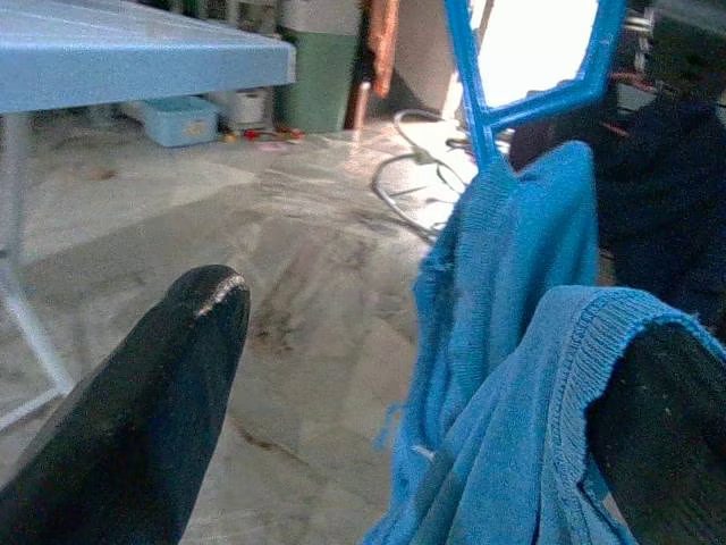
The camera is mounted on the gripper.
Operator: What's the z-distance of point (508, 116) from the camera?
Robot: The depth is 18.0 cm.
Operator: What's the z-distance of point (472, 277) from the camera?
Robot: The depth is 17.8 cm.
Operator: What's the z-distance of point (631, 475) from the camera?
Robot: The depth is 7.3 cm.
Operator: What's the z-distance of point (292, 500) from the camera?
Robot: The depth is 84.0 cm.
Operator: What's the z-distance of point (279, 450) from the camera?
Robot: The depth is 91.0 cm.
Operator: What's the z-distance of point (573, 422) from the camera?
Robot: The depth is 7.8 cm.
